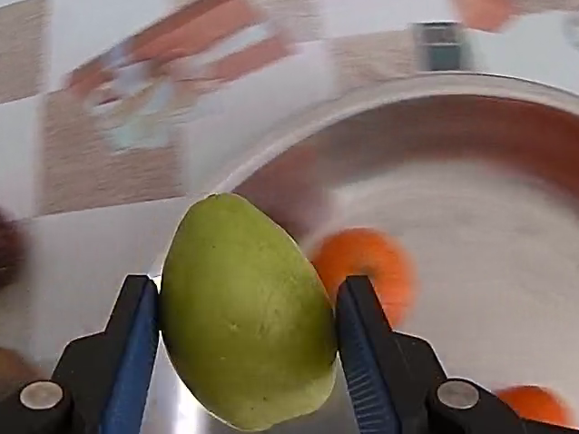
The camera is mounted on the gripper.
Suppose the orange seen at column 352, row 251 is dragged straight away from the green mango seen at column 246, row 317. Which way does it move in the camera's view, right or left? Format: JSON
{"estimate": "right"}
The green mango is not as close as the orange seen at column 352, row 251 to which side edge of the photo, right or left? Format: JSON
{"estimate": "right"}
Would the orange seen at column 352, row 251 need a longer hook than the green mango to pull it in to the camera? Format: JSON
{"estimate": "yes"}
